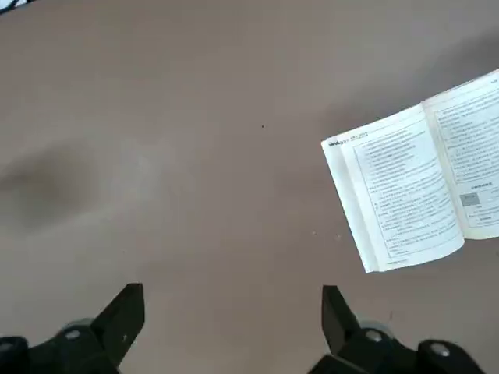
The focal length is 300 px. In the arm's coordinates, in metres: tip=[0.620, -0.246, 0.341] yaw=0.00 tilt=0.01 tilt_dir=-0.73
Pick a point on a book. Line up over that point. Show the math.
Book: at (405, 186)
Spot straight below the gripper: (248, 194)
Error right in the picture ≈ 0.238 m
Error up in the picture ≈ 0.017 m
Picture right, in the arm's axes = (cos(yaw), sin(yaw)) = (cos(0.00), sin(0.00)) = (1.000, 0.000)
Picture up, in the arm's axes = (-sin(yaw), cos(yaw)) = (0.000, 1.000)
Move = error right × picture right + error up × picture up = 0.238 × (1.000, 0.000) + 0.017 × (0.000, 1.000) = (0.238, 0.017) m
New position = tip + move = (0.620, -0.246) + (0.238, 0.017) = (0.858, -0.229) m
Length of the move = √(0.238² + 0.017²) = 0.239 m
Already lined up (within 0.02 m)? 0.239 ≥ 0.02, so no
